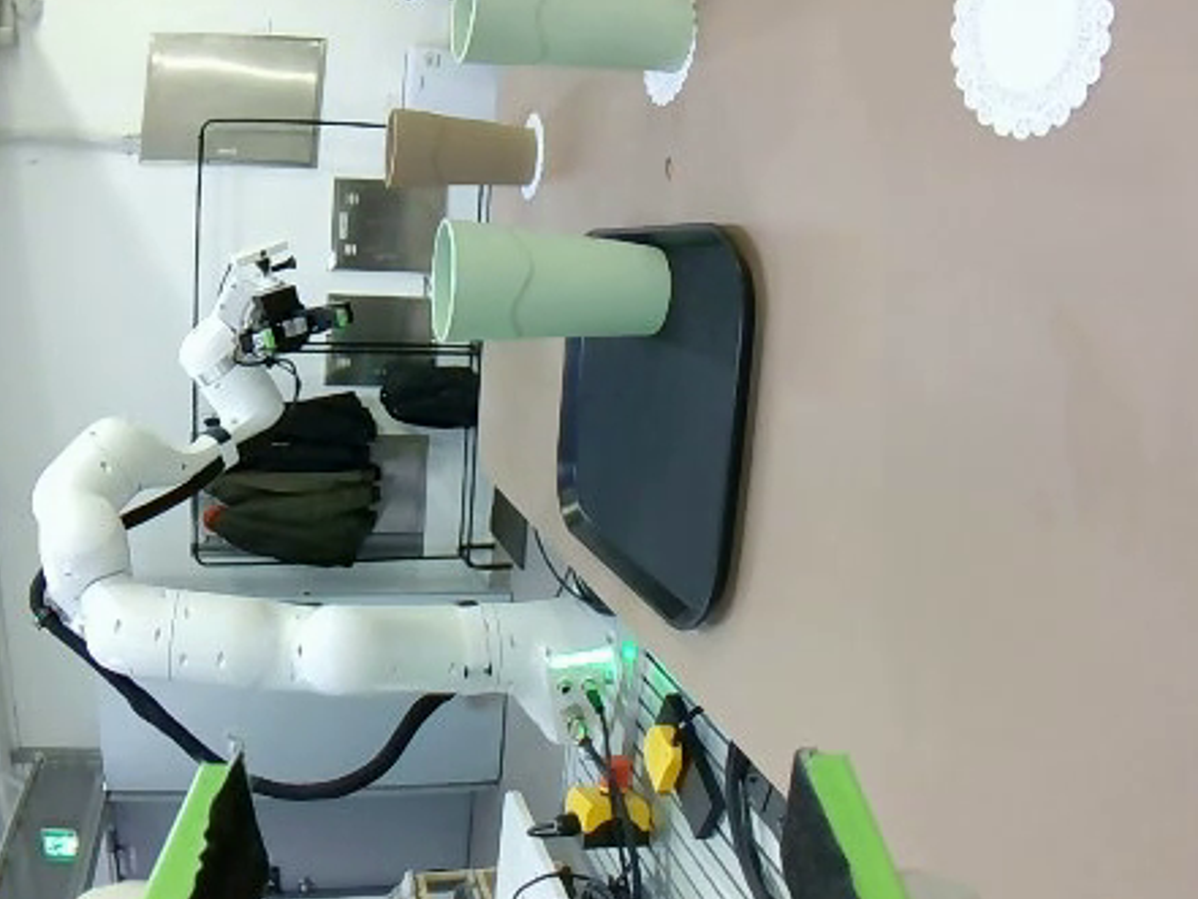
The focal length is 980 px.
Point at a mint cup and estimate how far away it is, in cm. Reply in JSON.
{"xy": [506, 283], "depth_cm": 63.4}
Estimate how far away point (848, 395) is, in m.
0.47
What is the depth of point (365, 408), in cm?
439.6
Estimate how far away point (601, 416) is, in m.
0.81
